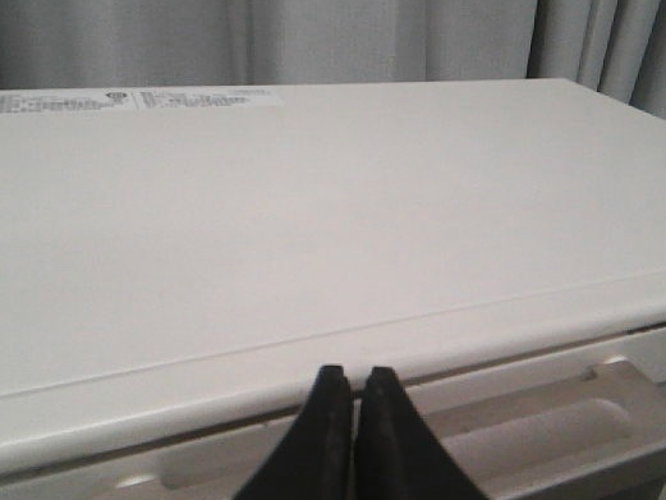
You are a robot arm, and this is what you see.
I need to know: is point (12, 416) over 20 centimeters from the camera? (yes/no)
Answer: no
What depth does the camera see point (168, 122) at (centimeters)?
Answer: Its depth is about 24.9 centimeters.
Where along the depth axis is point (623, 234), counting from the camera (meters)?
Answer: Maybe 0.192 meters.
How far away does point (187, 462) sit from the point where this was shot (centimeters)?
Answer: 12.3 centimeters, roughly.
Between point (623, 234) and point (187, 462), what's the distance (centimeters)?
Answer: That's roughly 14.4 centimeters.
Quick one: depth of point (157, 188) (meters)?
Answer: Point (157, 188) sits about 0.198 meters away.
